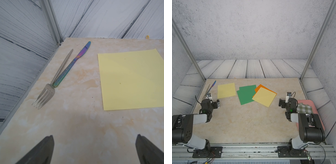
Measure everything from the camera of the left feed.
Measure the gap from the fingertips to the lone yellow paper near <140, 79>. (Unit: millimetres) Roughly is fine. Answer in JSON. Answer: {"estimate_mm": 186}
